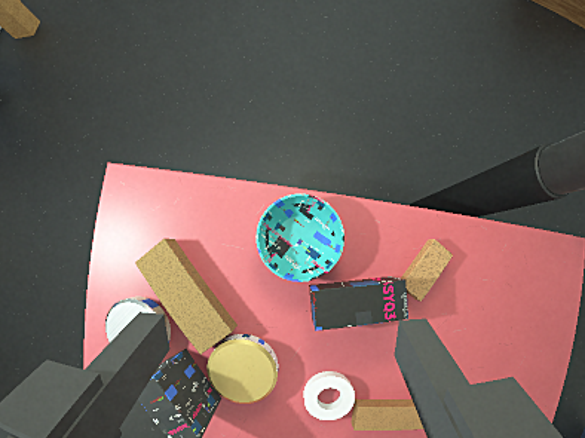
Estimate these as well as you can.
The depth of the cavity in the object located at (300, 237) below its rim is 0.033 m.
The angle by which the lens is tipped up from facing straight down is 6°.
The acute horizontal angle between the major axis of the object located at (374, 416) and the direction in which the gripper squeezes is 6°.
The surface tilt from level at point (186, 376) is 90°.
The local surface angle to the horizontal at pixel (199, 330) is 0°.
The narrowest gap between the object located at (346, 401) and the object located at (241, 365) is 0.039 m.
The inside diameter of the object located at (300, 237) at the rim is 0.094 m.
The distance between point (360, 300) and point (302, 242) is 0.104 m.
